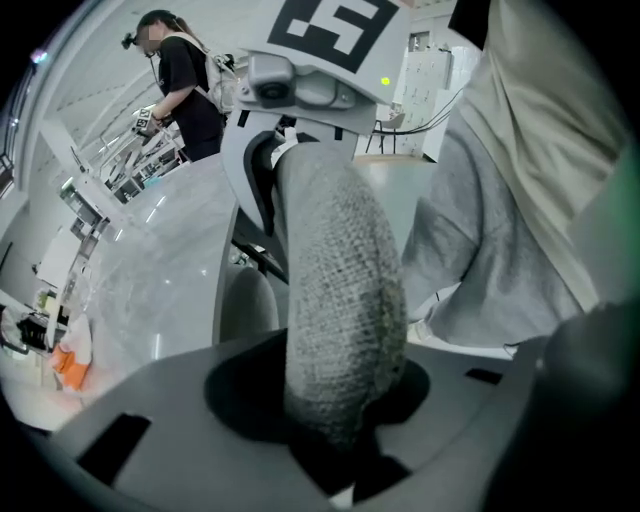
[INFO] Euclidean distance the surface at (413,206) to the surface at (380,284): 136 centimeters.
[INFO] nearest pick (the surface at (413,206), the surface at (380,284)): The surface at (380,284).
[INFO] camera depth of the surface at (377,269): 10 centimeters.
